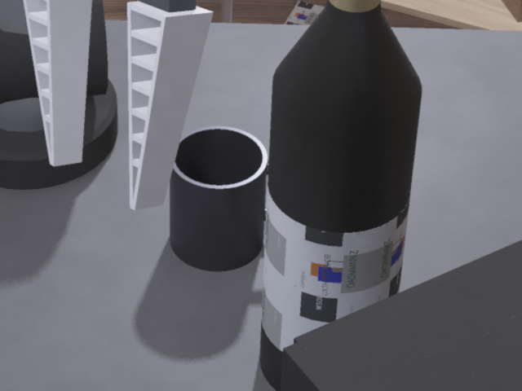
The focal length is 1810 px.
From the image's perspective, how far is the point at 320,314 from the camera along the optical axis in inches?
44.20

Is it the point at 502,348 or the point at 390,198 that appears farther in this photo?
the point at 390,198

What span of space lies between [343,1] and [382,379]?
0.850 ft

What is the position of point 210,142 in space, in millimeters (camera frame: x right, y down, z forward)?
(-36, -37, 1279)

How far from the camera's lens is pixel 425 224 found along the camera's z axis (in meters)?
1.319

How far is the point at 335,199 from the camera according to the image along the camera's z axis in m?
1.060

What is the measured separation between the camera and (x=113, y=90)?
1373 millimetres

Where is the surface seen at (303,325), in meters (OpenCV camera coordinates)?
(0.026, 0.082, 1.134)

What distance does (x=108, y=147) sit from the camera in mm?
1355

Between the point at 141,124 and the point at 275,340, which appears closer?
the point at 141,124

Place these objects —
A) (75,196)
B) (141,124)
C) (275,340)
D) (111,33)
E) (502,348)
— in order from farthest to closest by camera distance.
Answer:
1. (111,33)
2. (75,196)
3. (275,340)
4. (502,348)
5. (141,124)

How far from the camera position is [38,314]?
1.236 metres

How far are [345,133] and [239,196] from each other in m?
0.218

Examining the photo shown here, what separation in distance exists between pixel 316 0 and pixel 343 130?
1.872 m

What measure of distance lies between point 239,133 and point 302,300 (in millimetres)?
189

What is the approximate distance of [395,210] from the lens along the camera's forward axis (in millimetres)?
1085

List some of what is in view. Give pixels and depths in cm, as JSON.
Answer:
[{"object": "mug", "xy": [218, 212], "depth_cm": 123.7}]

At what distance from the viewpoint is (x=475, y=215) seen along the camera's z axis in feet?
4.357
